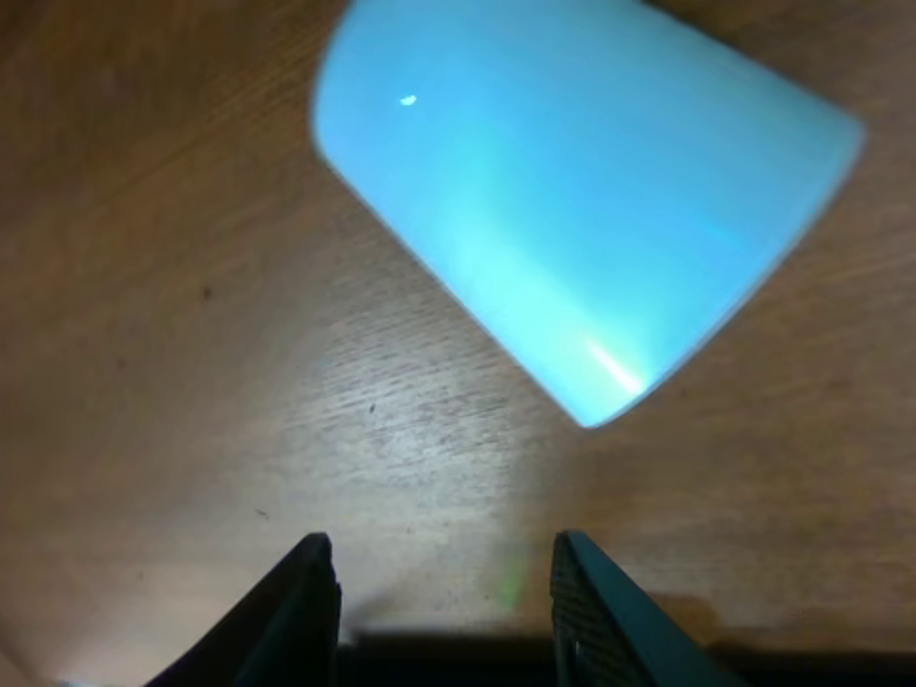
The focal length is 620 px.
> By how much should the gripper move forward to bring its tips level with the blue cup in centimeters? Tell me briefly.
Around 2.8 centimetres forward.
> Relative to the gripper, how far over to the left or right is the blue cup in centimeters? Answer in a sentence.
I'd say 2.4 centimetres right.
